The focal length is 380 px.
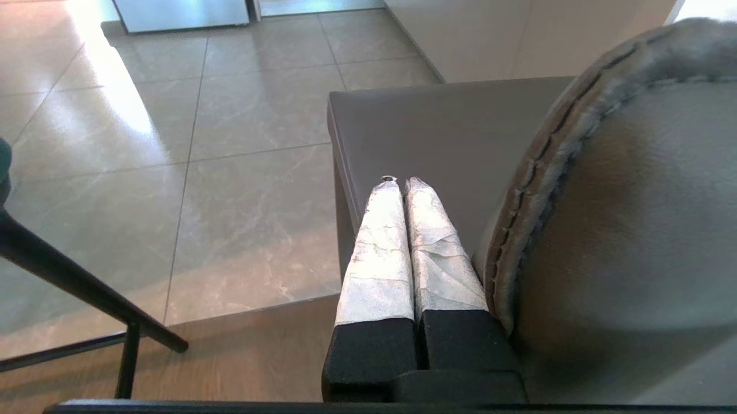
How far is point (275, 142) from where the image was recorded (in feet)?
4.412

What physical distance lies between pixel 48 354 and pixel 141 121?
3.293 feet

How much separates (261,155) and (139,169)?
1.319ft

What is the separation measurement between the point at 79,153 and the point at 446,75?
1.362 m

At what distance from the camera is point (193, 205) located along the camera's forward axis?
1127mm

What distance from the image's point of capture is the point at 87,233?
1045mm

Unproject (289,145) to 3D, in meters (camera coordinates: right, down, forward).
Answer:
(-0.291, -0.236, 1.330)

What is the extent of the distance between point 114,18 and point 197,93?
0.867 meters

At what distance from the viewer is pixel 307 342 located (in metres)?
0.847

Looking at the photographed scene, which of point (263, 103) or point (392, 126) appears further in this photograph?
point (263, 103)

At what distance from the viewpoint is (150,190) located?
45.84 inches

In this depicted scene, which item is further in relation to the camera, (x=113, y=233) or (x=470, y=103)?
(x=113, y=233)

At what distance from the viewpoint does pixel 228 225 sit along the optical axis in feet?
3.533

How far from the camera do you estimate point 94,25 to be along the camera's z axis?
2023mm

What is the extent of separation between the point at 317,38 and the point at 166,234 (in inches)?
53.94

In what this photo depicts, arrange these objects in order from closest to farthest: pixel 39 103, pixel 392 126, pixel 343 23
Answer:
pixel 392 126, pixel 39 103, pixel 343 23

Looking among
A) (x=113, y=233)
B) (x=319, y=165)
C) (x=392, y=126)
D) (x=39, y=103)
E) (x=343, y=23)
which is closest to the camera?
(x=392, y=126)

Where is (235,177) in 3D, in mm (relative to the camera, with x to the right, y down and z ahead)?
(-445, -112, 1214)

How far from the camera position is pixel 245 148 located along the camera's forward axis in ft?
4.334

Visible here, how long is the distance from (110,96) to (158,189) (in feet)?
2.279

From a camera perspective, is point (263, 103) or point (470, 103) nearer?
point (470, 103)

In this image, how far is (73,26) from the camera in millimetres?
2006

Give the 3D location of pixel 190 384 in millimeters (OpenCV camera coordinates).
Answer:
(-384, 368, 779)
